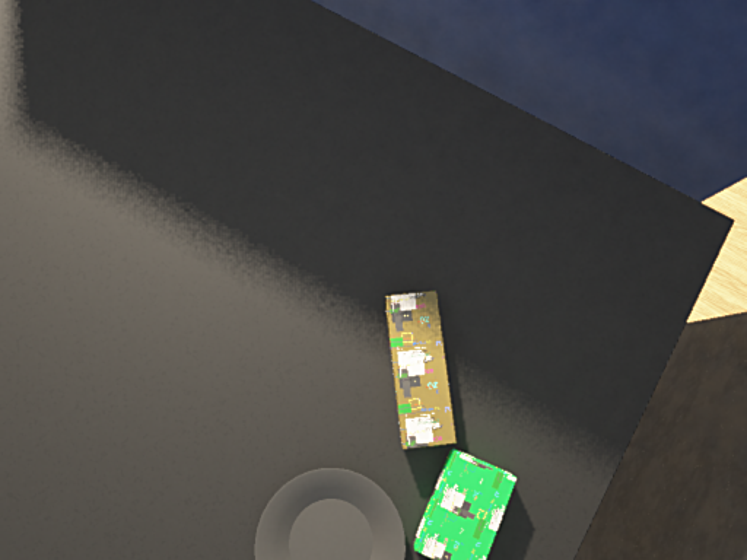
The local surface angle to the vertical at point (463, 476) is 90°.
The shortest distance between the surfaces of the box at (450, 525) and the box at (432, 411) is 0.9 centimetres.
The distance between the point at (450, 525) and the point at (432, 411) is 14.0 centimetres.
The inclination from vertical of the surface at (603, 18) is 0°.
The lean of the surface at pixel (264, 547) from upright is 69°.
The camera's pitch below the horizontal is 80°.
